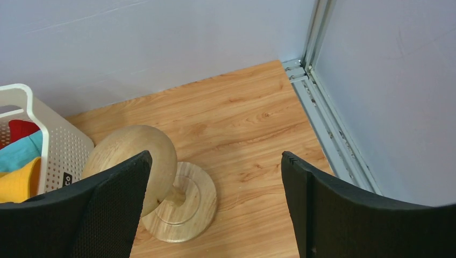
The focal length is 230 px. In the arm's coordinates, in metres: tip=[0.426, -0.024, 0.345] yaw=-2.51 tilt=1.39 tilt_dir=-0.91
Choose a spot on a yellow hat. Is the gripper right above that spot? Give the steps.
Yellow hat: pixel (19, 180)
Spot straight below the gripper: (243, 225)
Offset right in the image ≈ -0.306 m
Offset up in the image ≈ 0.038 m
Image right, in the arm's axes = (cos(yaw), sin(yaw)) = (cos(-2.51), sin(-2.51)) = (-0.807, -0.590)
Image up, in the arm's axes = (-sin(yaw), cos(yaw)) = (0.590, -0.807)
Move = offset right × image right + offset up × image up = -0.306 × (-0.807, -0.590) + 0.038 × (0.590, -0.807) = (0.269, 0.150) m
Target = tip + move = (0.426, -0.024) + (0.269, 0.150) = (0.695, 0.126) m
Length of the move = √(0.269² + 0.150²) = 0.308 m
Lined up (within 0.02 m)? 0.308 ≥ 0.02, so no
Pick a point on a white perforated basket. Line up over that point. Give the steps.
White perforated basket: pixel (67, 144)
Spot straight below the gripper: (243, 225)
Offset right in the image ≈ -0.323 m
Offset up in the image ≈ 0.129 m
Image right, in the arm's axes = (cos(yaw), sin(yaw)) = (cos(-2.51), sin(-2.51)) = (-0.807, -0.590)
Image up, in the arm's axes = (-sin(yaw), cos(yaw)) = (0.590, -0.807)
Move = offset right × image right + offset up × image up = -0.323 × (-0.807, -0.590) + 0.129 × (0.590, -0.807) = (0.337, 0.086) m
Target = tip + move = (0.426, -0.024) + (0.337, 0.086) = (0.763, 0.062) m
Length of the move = √(0.337² + 0.086²) = 0.348 m
Lined up already (within 0.02 m)? 0.348 ≥ 0.02, so no
